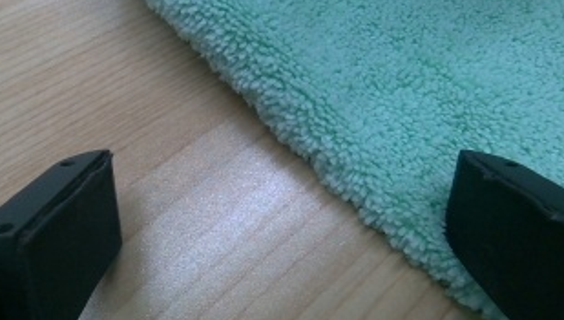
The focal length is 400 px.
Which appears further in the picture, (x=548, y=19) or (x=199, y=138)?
(x=548, y=19)

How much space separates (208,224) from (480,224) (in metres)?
0.062

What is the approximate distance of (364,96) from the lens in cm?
10.8

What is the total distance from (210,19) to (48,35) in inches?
2.27

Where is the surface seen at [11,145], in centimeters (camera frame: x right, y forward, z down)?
(-7.5, 10.5, -0.4)

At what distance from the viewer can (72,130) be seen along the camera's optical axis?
10.9 cm

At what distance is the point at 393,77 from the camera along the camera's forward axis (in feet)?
0.367

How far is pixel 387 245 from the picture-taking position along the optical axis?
9.9 cm

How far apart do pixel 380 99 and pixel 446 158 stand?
2.3 cm

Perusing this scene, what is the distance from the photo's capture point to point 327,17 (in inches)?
4.67

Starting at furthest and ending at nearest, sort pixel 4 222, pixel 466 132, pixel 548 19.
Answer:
1. pixel 548 19
2. pixel 466 132
3. pixel 4 222

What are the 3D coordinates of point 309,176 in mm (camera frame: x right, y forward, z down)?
(7, 104, 4)

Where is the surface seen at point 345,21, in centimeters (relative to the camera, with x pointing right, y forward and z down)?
(1.9, 12.0, -4.1)

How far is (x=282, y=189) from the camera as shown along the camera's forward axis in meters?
0.107

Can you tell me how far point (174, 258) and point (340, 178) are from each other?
4.6cm

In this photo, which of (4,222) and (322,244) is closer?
(4,222)

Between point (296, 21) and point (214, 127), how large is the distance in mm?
38

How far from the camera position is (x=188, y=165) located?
107 millimetres

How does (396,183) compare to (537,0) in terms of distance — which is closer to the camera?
(396,183)

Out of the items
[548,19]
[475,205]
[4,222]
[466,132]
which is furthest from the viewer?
[548,19]

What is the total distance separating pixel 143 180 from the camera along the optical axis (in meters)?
0.104

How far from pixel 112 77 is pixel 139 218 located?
0.151ft

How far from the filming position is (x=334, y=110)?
0.104 metres
